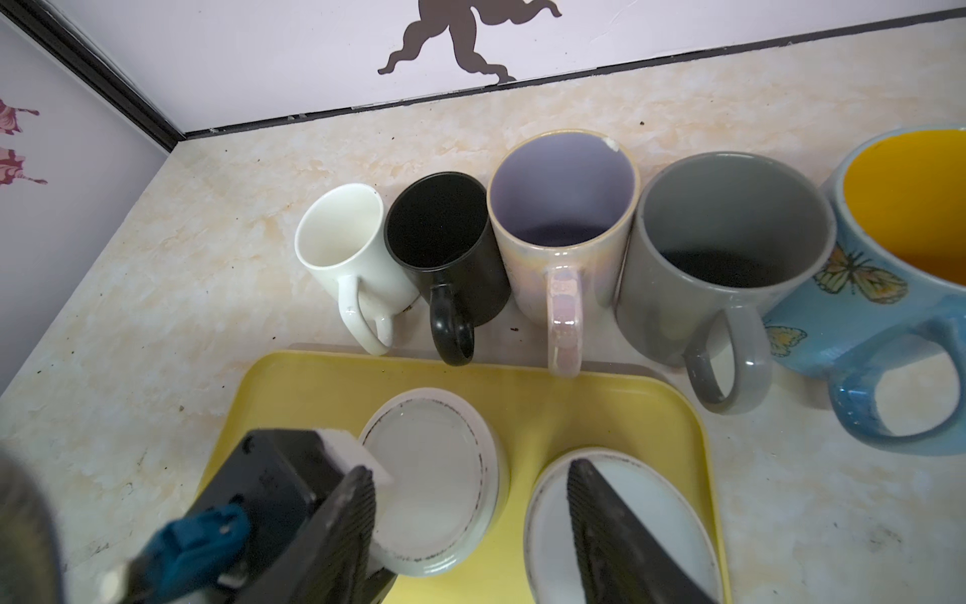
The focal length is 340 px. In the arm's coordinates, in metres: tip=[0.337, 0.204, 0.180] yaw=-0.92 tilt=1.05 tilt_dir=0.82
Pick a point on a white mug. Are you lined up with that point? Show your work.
White mug: at (340, 246)
Where the gripper would land, going straight down: (533, 497)
Offset right in the picture ~ -0.147 m
Offset up in the picture ~ 0.185 m
Picture right, in the arm's axes = (cos(yaw), sin(yaw)) = (cos(-0.92), sin(-0.92)) = (0.606, -0.796)
Picture up, in the arm's axes = (-sin(yaw), cos(yaw)) = (0.796, 0.606)
Move = offset right * picture right + offset up * picture up = -0.147 * (0.606, -0.796) + 0.185 * (0.796, 0.606) = (0.058, 0.229) m
New position = tip + move = (0.337, 0.204) + (0.058, 0.229) = (0.395, 0.433) m
Distance to move = sqrt(0.058**2 + 0.229**2) = 0.236 m
Lined up (within 0.02 m)? 0.236 >= 0.02, so no
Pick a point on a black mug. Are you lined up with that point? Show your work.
Black mug: at (440, 242)
Where the gripper would land, going straight down: (533, 497)
Offset right in the picture ~ -0.057 m
Offset up in the picture ~ 0.184 m
Picture right, in the arm's axes = (cos(yaw), sin(yaw)) = (cos(-0.92), sin(-0.92)) = (0.606, -0.796)
Picture up, in the arm's axes = (-sin(yaw), cos(yaw)) = (0.796, 0.606)
Move = offset right * picture right + offset up * picture up = -0.057 * (0.606, -0.796) + 0.184 * (0.796, 0.606) = (0.112, 0.157) m
New position = tip + move = (0.337, 0.204) + (0.112, 0.157) = (0.449, 0.361) m
Distance to move = sqrt(0.112**2 + 0.157**2) = 0.193 m
Lined up (within 0.02 m)? 0.193 >= 0.02, so no
